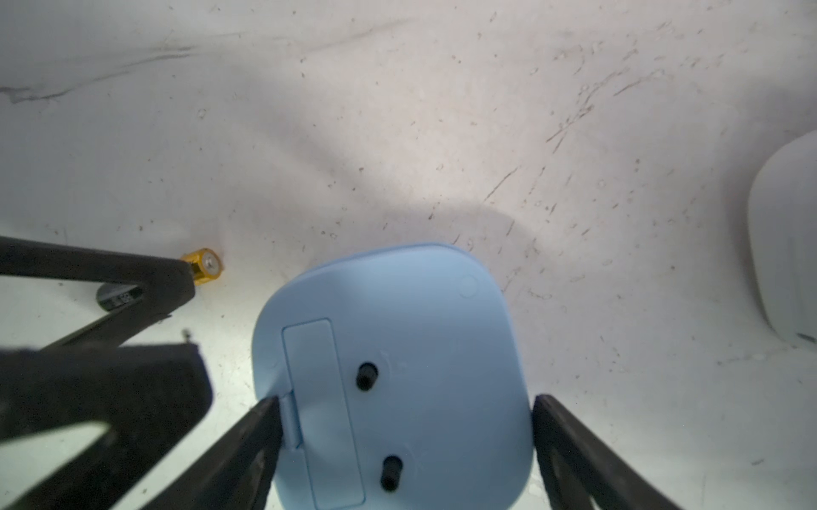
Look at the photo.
Query: How much space is there between your fingertips and the black knob seen at (367, 372) in mm?
Result: Close to 18 mm.
